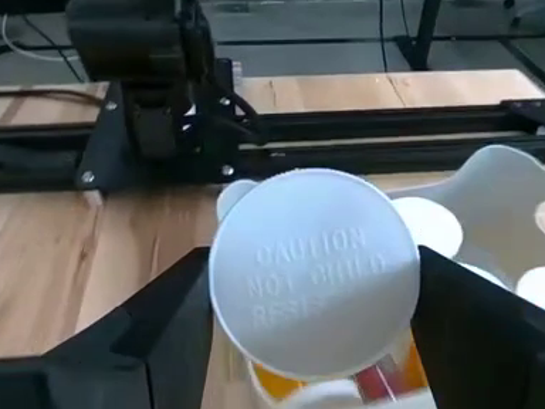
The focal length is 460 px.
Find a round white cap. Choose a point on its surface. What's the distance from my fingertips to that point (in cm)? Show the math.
Where the fingertips would meet: at (317, 267), depth ≈ 10.9 cm
Round white cap: at (314, 260), depth ≈ 9.2 cm
Ahead = object depth - fingertip depth = 9.2 - 10.9 = -1.7 cm
Right of the fingertips ≈ -0.2 cm
Down from the fingertips ≈ -0.4 cm
Total distance = sqrt(ahead^2 + right^2 + down^2) = sqrt((-1.7)^2 + (-0.2)^2 + (-0.4)^2) = 1.8 cm
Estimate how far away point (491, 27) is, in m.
2.840
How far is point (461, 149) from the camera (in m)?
0.395
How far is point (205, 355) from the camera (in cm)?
9.2
